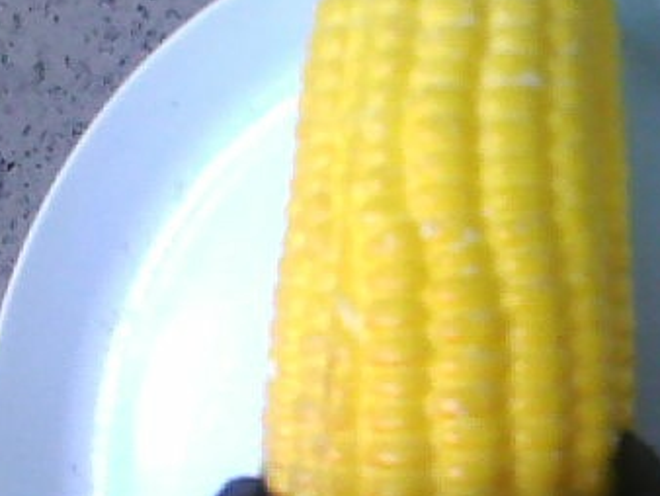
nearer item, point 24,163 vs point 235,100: point 235,100
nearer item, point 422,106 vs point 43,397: point 422,106
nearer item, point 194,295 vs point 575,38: point 575,38
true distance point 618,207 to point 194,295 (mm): 100
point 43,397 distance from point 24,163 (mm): 61
